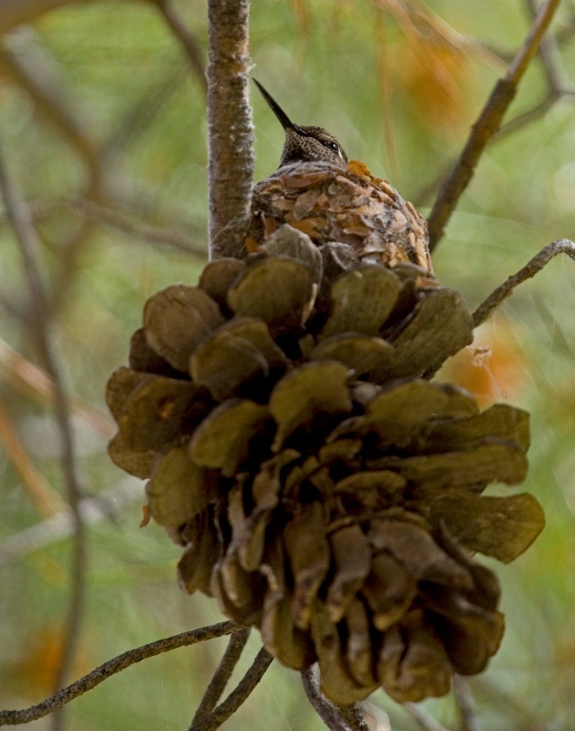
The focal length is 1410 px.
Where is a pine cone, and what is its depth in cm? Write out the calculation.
Pixel: (326, 463)
Edge pixels: (206, 270), (458, 672)
Apparent span = sqrt((458 - 206)**2 + (672 - 270)**2) = 474 px
True span ~ 10.8 cm
Distance = focal length * true span / apparent span = 1410 * 10.8 / 474 = 32.1 cm
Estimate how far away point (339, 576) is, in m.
0.306
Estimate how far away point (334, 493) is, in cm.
32.0
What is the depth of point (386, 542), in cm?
31.0
